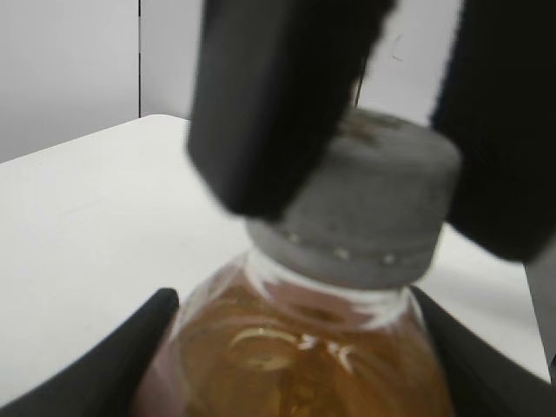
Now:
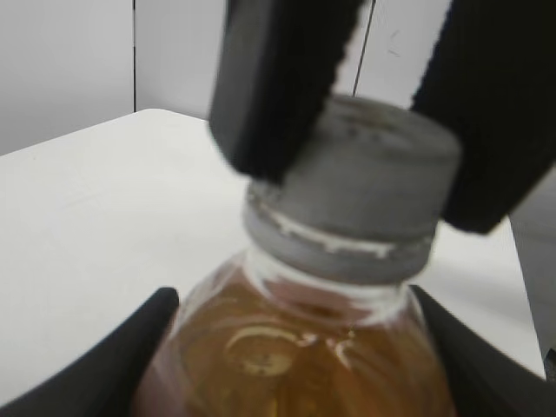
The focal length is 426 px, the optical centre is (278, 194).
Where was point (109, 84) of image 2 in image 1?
[115, 90]
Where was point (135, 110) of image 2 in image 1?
[139, 116]
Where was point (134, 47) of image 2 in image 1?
[139, 54]
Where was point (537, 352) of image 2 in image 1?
[542, 357]
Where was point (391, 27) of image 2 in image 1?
[394, 32]
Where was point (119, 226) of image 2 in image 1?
[124, 229]
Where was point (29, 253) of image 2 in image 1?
[34, 256]
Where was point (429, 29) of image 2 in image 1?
[432, 35]
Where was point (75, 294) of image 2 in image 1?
[80, 297]
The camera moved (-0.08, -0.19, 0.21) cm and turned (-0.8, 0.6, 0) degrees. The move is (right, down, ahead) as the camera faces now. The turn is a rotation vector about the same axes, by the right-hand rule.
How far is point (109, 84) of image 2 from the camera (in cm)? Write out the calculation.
In image 1: (115, 90)
Lens distortion: small
Without the rotation = (115, 90) rotated by (0.8, -0.6, 0) degrees = (109, 83)
Disparity in y = 83 - 84 = -1 px, too small to triangulate
Depth ~ 72.4 cm
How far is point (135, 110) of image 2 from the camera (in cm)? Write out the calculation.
In image 1: (139, 116)
Lens distortion: small
Without the rotation = (139, 116) rotated by (0.8, -0.6, 0) degrees = (134, 110)
Disparity in x = 134 - 135 = -1 px, too small to triangulate
Depth ~ 80.4 cm
